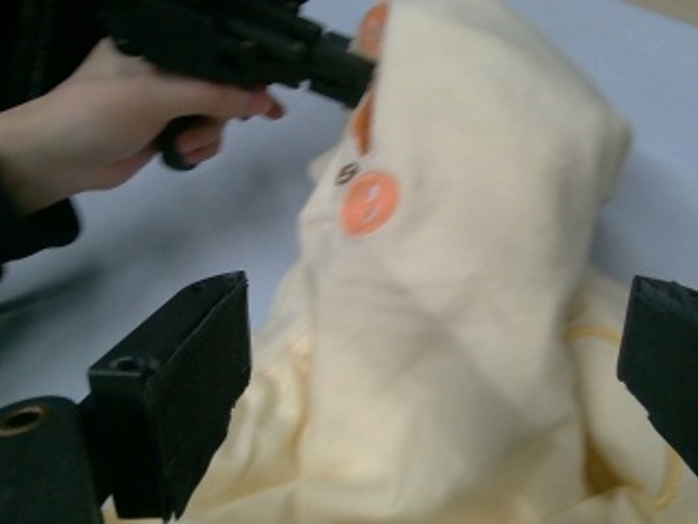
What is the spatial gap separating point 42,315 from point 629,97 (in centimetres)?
41.5

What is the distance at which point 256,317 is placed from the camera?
28.0cm

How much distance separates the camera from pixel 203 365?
3.00 inches

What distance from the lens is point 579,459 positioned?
14.3cm

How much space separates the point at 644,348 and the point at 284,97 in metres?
0.369

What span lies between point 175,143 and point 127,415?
23.1 centimetres

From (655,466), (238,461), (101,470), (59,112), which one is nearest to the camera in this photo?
(101,470)

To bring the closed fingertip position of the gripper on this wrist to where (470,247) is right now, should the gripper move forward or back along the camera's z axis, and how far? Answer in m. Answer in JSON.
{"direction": "forward", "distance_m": 0.048}

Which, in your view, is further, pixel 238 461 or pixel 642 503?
pixel 238 461

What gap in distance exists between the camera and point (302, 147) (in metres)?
0.354

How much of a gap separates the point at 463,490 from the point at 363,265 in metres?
0.083

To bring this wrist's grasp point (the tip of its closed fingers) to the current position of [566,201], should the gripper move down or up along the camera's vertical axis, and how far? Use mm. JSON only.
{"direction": "up", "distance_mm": 27}

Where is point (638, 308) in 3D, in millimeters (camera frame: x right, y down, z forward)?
(56, 9, 87)

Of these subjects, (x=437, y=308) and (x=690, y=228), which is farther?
(x=690, y=228)

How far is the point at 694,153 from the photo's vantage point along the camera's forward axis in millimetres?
235

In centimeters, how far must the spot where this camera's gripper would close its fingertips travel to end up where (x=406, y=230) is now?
6.1

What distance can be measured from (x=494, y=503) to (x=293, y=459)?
88 mm

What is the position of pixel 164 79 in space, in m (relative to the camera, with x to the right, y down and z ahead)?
(-0.085, -0.085, 0.227)

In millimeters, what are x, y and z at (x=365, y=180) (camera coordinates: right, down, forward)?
(7, -32, 185)

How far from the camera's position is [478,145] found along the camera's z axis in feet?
0.539

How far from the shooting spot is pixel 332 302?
18.2 centimetres

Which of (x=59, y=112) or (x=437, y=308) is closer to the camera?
(x=437, y=308)

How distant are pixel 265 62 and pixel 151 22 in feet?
0.156

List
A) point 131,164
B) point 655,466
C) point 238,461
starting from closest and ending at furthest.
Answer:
point 655,466 < point 238,461 < point 131,164

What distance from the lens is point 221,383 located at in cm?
8.2

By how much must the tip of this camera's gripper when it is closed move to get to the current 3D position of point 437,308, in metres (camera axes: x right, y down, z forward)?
(0.012, 0.009, 0.049)

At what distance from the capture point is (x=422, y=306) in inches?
6.39
